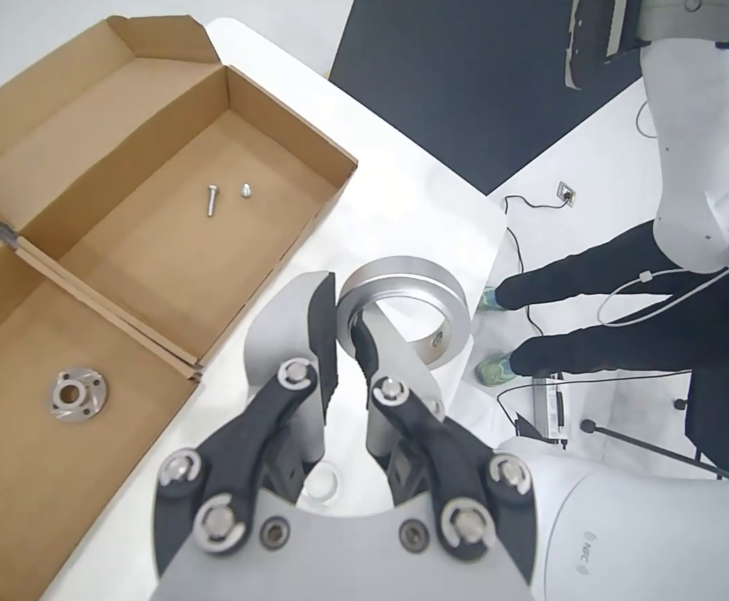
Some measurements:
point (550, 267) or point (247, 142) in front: Point (247, 142).
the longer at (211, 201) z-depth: 40.7 cm.
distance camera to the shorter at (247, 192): 42.4 cm.
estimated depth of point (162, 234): 38.2 cm.
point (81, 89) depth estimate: 42.1 cm.
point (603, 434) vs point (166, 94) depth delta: 111.8 cm.
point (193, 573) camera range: 5.0 cm.
